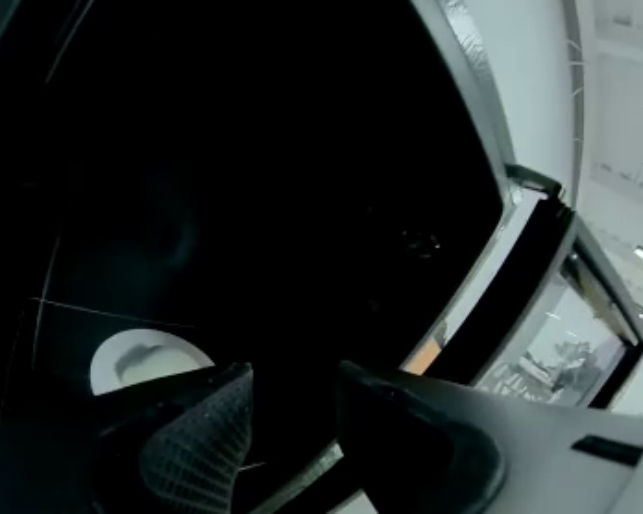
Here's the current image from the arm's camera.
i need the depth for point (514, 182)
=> Roughly 22.0 cm.
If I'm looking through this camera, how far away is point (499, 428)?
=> Roughly 5.5 cm.
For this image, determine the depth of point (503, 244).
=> Roughly 24.3 cm.
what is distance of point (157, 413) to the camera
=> Roughly 5.8 cm.
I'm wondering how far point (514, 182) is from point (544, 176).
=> Roughly 3.4 cm.
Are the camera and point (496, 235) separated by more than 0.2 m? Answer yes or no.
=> Yes.
